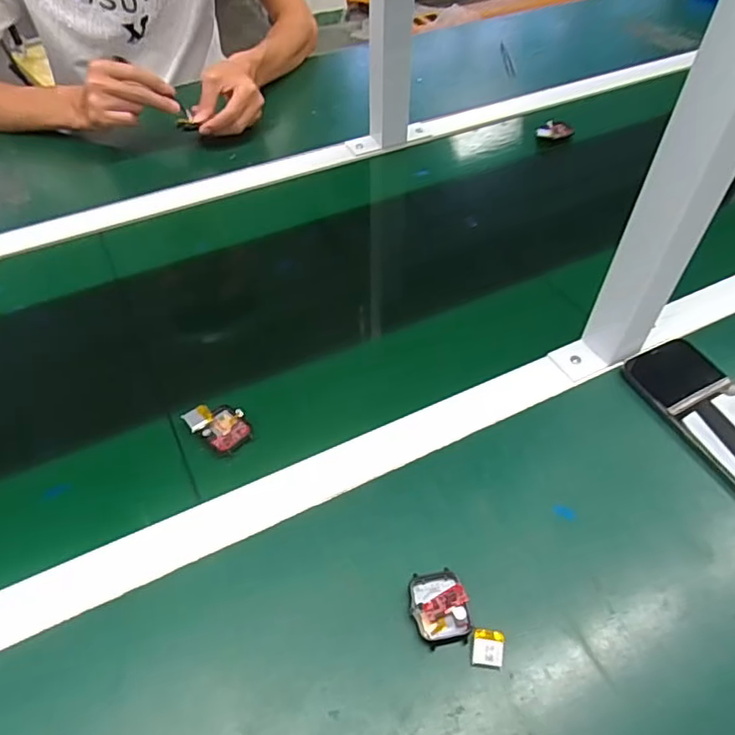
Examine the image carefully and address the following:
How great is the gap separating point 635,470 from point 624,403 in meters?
0.064

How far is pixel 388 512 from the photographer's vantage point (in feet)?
1.432

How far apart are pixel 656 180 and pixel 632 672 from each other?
1.096ft

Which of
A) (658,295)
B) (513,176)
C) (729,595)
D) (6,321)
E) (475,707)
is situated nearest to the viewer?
(475,707)

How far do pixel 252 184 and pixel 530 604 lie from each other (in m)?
0.574

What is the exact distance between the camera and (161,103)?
737 millimetres

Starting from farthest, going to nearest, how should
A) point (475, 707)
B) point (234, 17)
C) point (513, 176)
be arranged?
point (234, 17) > point (513, 176) > point (475, 707)

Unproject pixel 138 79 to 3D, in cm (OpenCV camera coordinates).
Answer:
(-28.1, -35.4, 70.9)

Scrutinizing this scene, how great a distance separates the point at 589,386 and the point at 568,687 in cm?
24.9

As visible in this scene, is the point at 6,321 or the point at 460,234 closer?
the point at 6,321

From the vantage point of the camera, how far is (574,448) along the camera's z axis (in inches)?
18.67

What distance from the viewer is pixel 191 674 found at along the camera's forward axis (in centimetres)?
37.2

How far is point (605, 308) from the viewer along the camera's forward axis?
50.0 cm

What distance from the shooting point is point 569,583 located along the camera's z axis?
41.0 cm

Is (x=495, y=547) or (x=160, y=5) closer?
(x=495, y=547)

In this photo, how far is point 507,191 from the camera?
0.875 metres

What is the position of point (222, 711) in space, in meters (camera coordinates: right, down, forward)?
(-0.090, 0.213, 0.358)

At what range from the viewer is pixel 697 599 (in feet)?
1.309

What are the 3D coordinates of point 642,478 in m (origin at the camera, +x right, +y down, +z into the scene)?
(0.219, 0.088, 0.460)

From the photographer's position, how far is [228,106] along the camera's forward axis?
28.96 inches

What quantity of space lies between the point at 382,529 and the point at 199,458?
16.4 cm

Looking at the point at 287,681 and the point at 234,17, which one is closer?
the point at 287,681

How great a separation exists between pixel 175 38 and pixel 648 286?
0.829 meters
